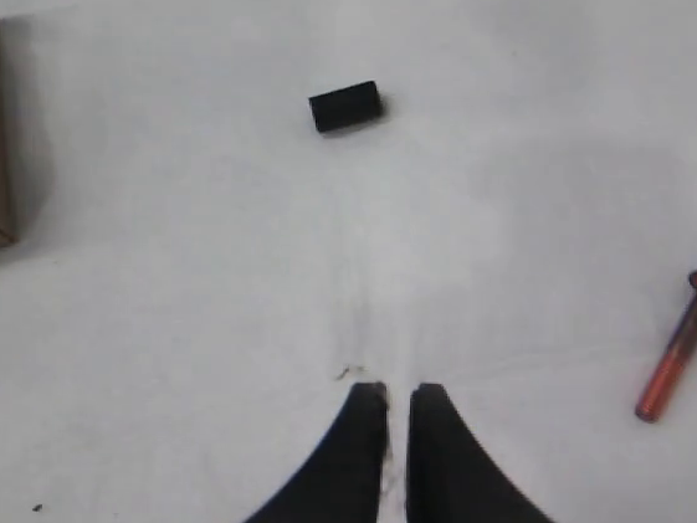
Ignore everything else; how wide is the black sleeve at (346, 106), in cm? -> approx. 1.8 centimeters
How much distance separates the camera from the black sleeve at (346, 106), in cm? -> approx. 29.6 centimeters
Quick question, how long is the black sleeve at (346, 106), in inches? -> approx. 1.4 inches
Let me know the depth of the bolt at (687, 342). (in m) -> approx. 0.254 meters
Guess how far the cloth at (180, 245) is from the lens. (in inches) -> approx. 11.1 inches
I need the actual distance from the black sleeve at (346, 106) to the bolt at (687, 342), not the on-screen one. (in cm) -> approx. 18.7 centimeters
